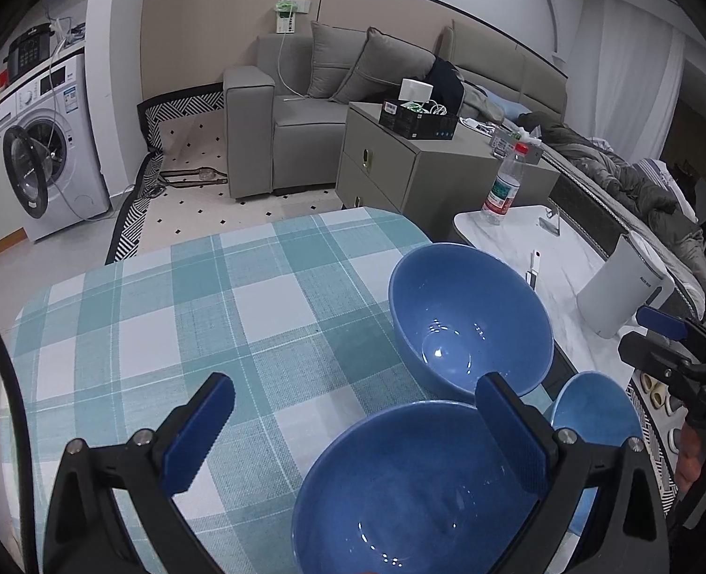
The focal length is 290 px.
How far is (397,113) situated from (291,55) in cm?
110.1

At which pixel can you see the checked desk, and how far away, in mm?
(169, 317), 272 mm

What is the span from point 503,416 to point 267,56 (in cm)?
174.1

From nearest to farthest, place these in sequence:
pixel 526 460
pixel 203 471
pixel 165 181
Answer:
pixel 526 460 → pixel 203 471 → pixel 165 181

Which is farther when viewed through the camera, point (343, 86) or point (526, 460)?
point (343, 86)

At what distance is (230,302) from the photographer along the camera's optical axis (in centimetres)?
29.9

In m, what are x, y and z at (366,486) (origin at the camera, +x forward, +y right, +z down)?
(0.170, 0.009, 0.143)

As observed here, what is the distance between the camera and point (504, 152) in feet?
2.247

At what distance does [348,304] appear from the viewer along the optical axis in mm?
323

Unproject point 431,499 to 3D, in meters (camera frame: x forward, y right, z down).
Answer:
(0.179, 0.063, 0.170)

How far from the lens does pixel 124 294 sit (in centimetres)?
27.5

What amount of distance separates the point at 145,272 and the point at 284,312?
7.89 inches

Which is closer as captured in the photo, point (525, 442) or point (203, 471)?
point (525, 442)

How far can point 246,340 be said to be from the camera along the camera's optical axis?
274 millimetres

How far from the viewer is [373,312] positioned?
1.055 ft

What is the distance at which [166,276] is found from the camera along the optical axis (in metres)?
0.307

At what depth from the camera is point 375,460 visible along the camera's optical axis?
0.560 ft

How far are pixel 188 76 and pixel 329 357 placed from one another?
1.782m
